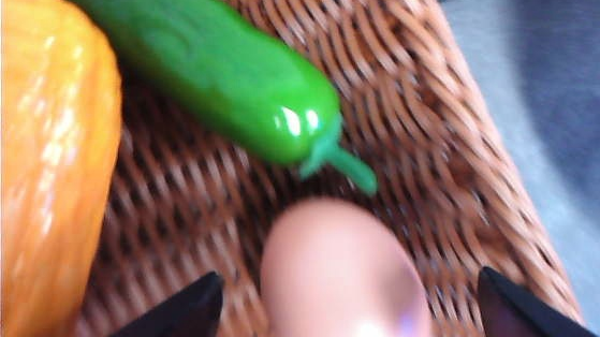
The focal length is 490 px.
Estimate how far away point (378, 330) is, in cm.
12.8
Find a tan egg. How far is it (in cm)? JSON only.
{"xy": [341, 291], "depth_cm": 13.0}
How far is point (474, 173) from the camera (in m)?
0.133
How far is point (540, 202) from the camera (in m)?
0.217
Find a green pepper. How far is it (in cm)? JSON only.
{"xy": [247, 85], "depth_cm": 12.7}
